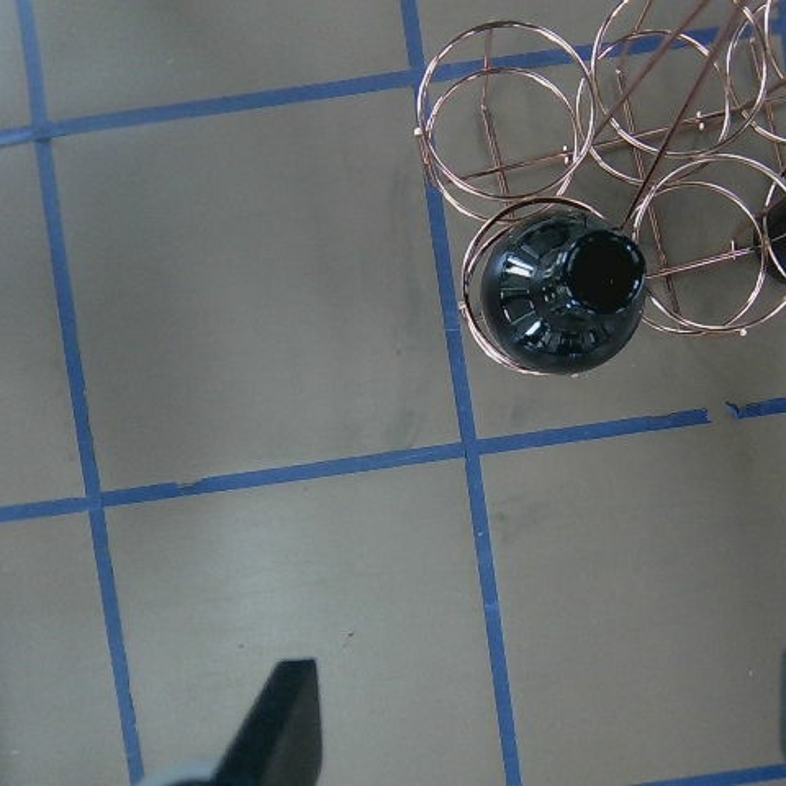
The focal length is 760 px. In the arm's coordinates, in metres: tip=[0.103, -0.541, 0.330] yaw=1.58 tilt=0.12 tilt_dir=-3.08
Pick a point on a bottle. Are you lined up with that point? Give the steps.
Bottle: at (562, 282)
Going straight down, the gripper lands at: (513, 496)
Error right in the picture ~ 0.011 m
Error up in the picture ~ 0.095 m
Picture right, in the arm's axes = (cos(yaw), sin(yaw)) = (cos(1.58), sin(1.58)) = (-0.009, 1.000)
Picture up, in the arm's axes = (-sin(yaw), cos(yaw)) = (-1.000, -0.009)
Move = error right * picture right + error up * picture up = 0.011 * (-0.009, 1.000) + 0.095 * (-1.000, -0.009) = (-0.095, 0.010) m
New position = tip + move = (0.103, -0.541) + (-0.095, 0.010) = (0.008, -0.531) m
Length of the move = sqrt((-0.095)**2 + 0.010**2) = 0.096 m
Lined up (within 0.02 m)? 0.096 >= 0.02, so no
